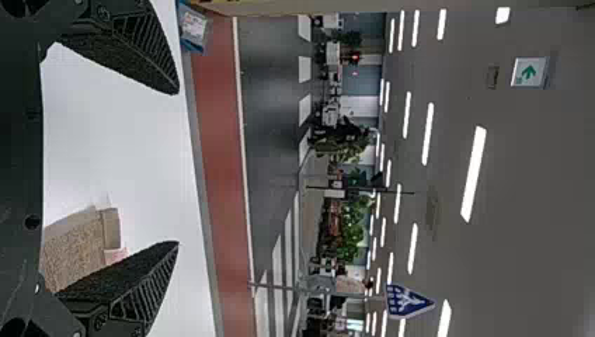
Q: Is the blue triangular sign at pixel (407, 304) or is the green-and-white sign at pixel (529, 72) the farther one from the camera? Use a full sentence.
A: Between the blue triangular sign at pixel (407, 304) and the green-and-white sign at pixel (529, 72), the object deeper in the scene is the blue triangular sign.
